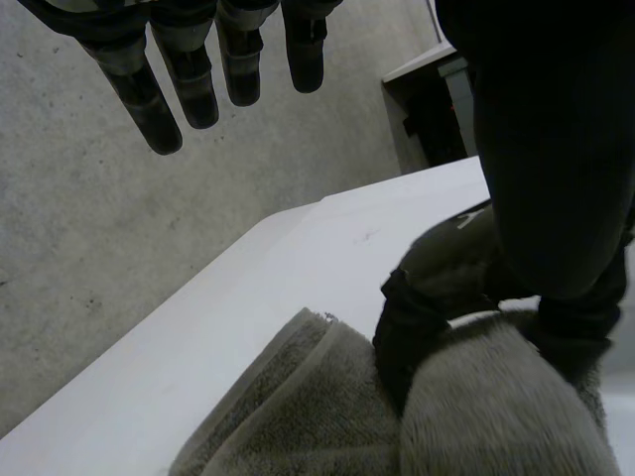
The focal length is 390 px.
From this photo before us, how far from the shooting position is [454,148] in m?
1.78

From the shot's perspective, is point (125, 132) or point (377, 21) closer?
point (125, 132)

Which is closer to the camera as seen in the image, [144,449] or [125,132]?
[144,449]

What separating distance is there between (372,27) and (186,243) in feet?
4.47

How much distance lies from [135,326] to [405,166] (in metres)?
1.34

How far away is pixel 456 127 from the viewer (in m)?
1.75

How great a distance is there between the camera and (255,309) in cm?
49.9

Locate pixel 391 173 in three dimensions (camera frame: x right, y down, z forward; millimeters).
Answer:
(296, -278, 1581)

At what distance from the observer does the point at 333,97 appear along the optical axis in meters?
1.30

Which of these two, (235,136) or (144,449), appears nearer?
(144,449)

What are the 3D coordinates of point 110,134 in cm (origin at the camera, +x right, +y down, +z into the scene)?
(-36.5, -18.8, 67.9)

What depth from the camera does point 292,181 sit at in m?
1.06

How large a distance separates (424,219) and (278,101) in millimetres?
701

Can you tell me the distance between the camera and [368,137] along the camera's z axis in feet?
4.80

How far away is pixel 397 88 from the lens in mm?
1774

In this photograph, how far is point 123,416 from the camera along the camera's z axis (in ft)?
1.35

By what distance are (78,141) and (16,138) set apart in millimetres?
86
